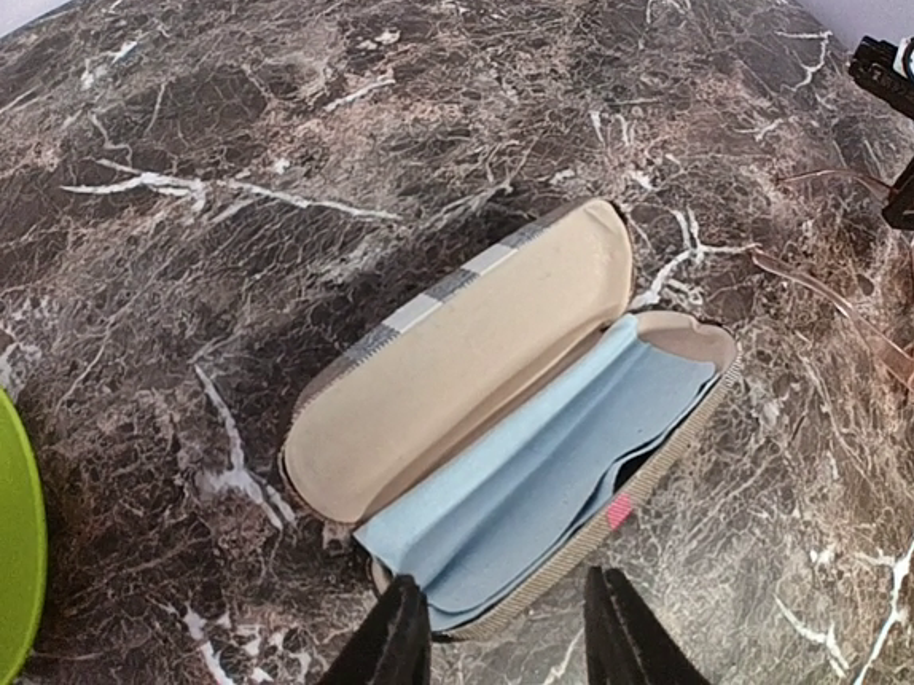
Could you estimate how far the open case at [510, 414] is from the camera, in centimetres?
About 19.4 centimetres.
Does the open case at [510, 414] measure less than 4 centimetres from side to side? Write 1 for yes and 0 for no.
0
